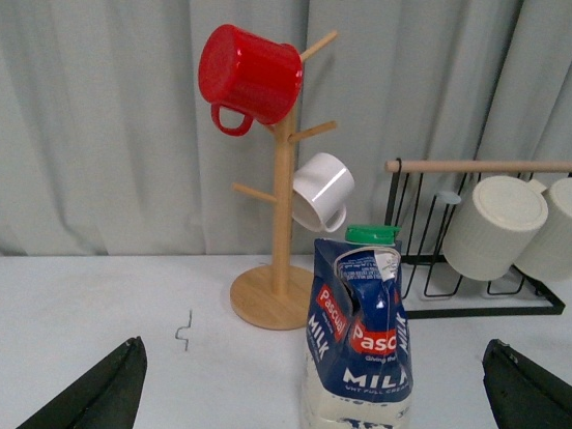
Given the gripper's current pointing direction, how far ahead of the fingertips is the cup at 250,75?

Close to 28.9 cm.

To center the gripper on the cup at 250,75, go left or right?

It's left for the cup at 250,75.

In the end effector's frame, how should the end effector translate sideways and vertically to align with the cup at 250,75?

It's 2.4 cm left and 2.8 cm up.

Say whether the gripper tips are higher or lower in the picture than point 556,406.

In the picture, the gripper tips appear higher than point 556,406.

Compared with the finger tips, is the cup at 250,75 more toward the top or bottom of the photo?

The cup at 250,75 is nearer the top of the photo than the finger tips.

